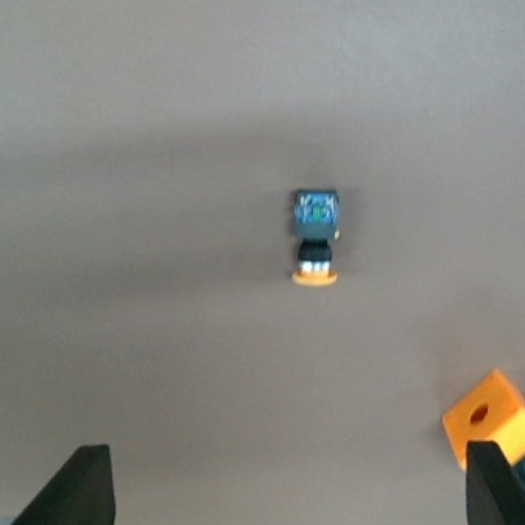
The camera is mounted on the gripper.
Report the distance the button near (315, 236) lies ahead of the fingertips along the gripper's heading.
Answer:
14 in.
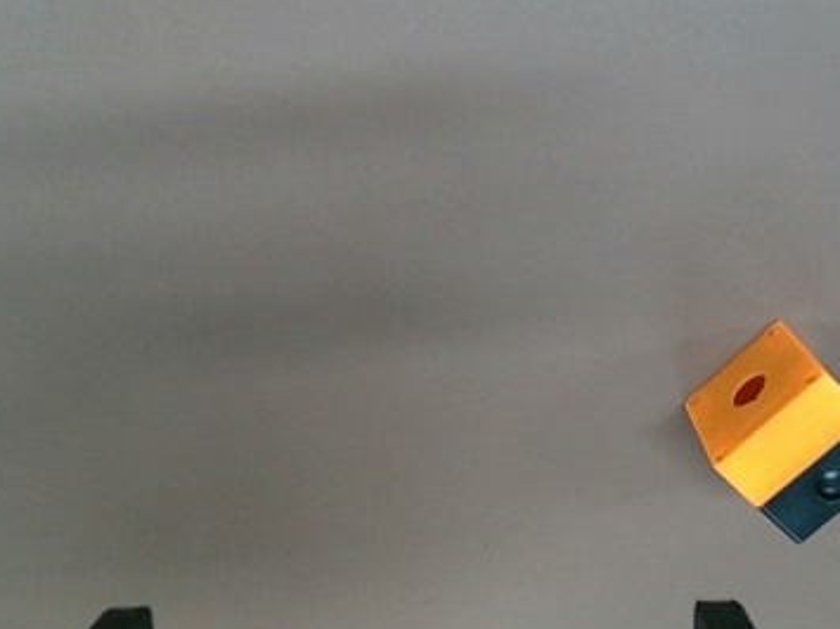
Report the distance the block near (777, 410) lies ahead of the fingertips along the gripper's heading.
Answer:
11 in.
